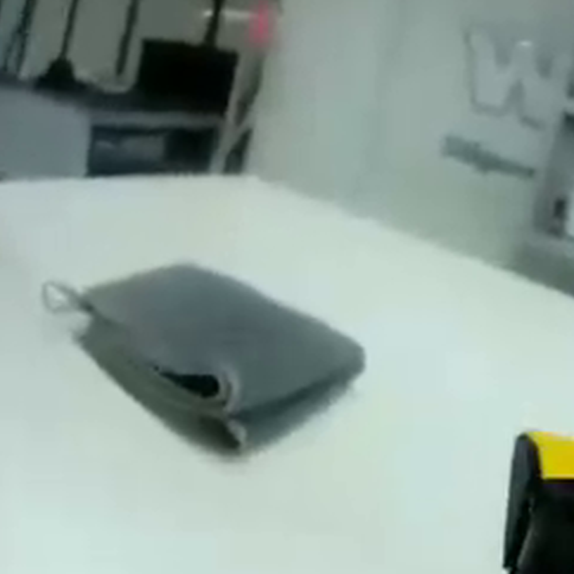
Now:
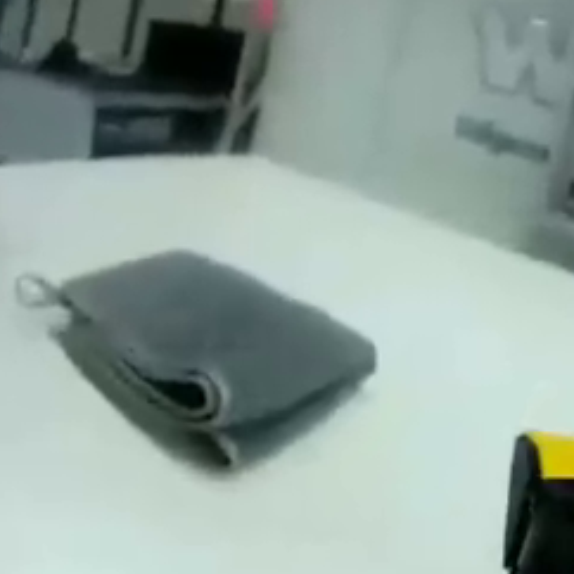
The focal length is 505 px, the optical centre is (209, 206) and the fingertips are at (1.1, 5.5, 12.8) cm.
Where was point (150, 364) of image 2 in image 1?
[170, 361]
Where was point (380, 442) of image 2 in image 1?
[369, 434]
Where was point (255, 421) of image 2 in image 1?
[262, 407]
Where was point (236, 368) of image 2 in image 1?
[244, 363]
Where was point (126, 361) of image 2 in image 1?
[148, 360]
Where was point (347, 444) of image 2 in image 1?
[339, 435]
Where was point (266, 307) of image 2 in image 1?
[268, 314]
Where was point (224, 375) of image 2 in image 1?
[234, 369]
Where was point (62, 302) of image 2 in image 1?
[84, 307]
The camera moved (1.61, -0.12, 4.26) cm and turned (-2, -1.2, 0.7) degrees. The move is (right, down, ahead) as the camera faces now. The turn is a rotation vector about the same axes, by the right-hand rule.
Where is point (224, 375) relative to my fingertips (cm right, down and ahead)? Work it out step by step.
In image 1: (234, 369)
Lens distortion: small
Without the rotation = (234, 369) rotated by (2, 1.2, -0.7) degrees = (246, 350)
Disparity in y = 350 - 375 = -25 px
Pixels from centre = 350 - 206 = 144 px
Depth = (focal length · move down - pixels from centre · move ahead) / disparity = (505 · (-0.12) - 144 · 4.26) / (-25) = (-60.6 - 613.44) / (-25) = -674.04 / (-25) = 27.0 cm
Right of the camera ≈ 0.8 cm
Down from the camera ≈ 9.4 cm
Offset = (right, down, depth) - fingertips = (0.8, 9.4, 27.0) - (1.1, 5.5, 12.8) = (-0.3, 3.9, 14.2) cm
Between the fingers? no
